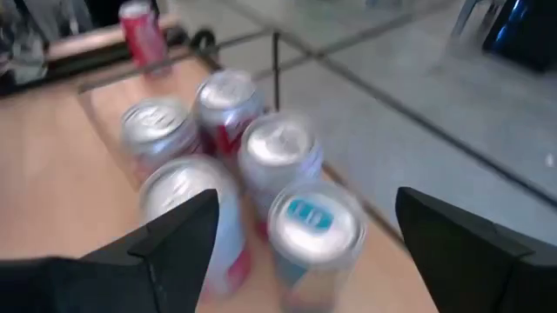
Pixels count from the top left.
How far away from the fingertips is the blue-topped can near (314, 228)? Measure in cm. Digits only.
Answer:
4.3
